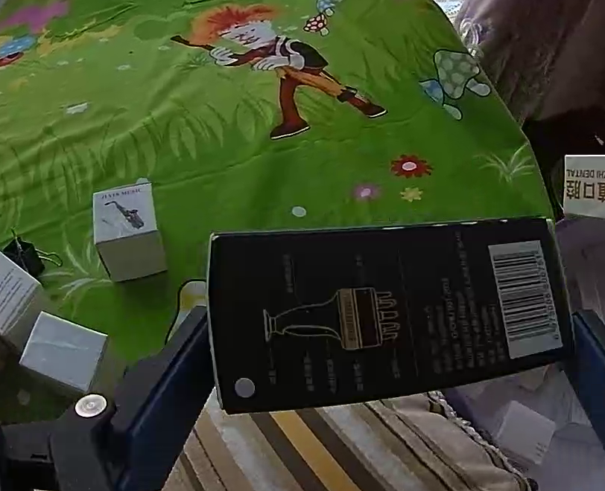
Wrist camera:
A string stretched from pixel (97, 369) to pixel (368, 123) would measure 30.7cm.
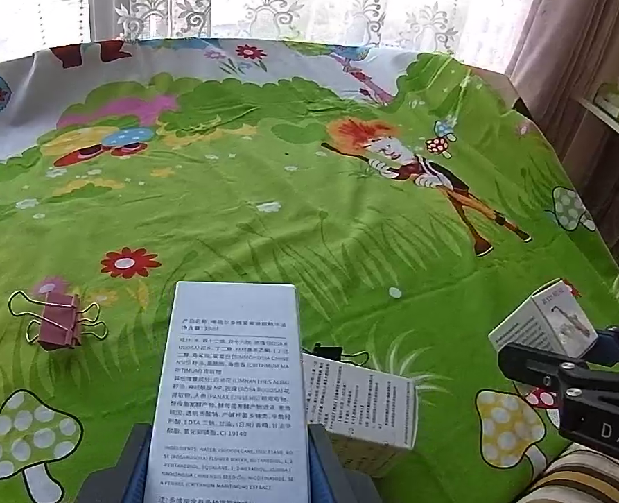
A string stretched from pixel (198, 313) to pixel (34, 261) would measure 20.6cm.
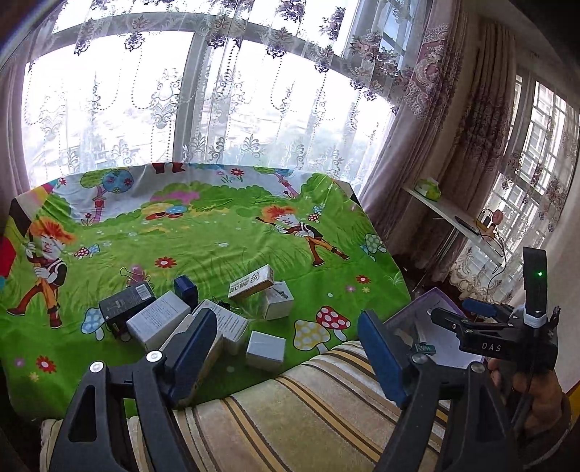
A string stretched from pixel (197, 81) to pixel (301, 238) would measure 60.3cm.
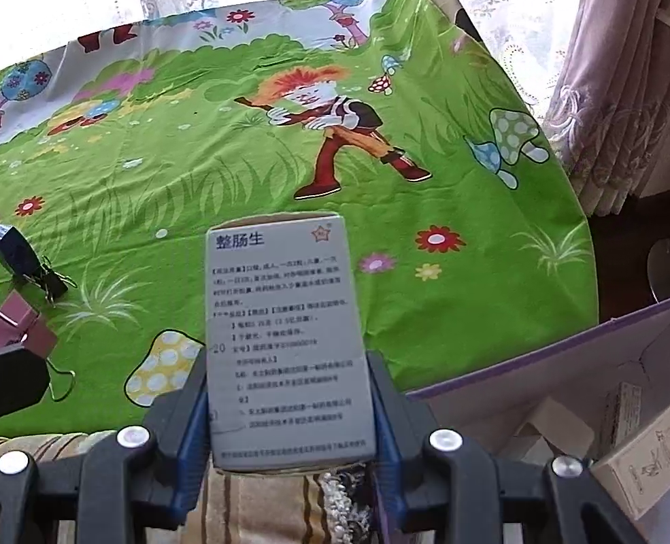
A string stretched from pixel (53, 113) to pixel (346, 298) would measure 63.3cm.
